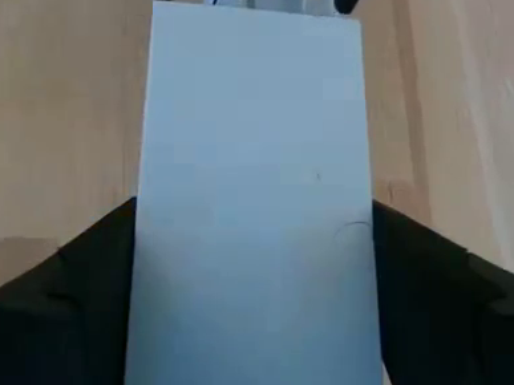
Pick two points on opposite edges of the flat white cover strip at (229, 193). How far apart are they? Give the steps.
True size ≈ 4.8 cm
Edges: (138, 193), (371, 193)
Apparent size = 371 − 138 = 233 px
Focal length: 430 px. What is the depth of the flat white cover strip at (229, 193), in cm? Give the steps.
Depth = focal length × true size ÷ apparent size = 430 × 4.8 ÷ 233 = 8.9 cm
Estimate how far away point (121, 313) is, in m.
0.078
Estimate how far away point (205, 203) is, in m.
0.086
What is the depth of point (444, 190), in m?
0.230
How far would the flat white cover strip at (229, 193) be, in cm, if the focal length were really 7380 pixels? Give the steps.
Depth = focal length × true size ÷ apparent size = 7380 × 4.8 ÷ 233 = 152.0 cm
